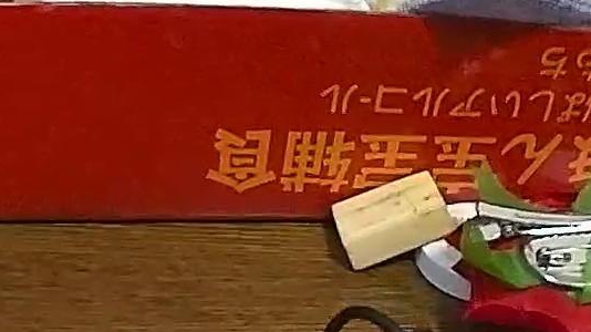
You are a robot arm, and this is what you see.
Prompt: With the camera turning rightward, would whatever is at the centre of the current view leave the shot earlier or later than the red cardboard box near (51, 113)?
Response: later

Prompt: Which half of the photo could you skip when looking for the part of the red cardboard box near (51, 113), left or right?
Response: right

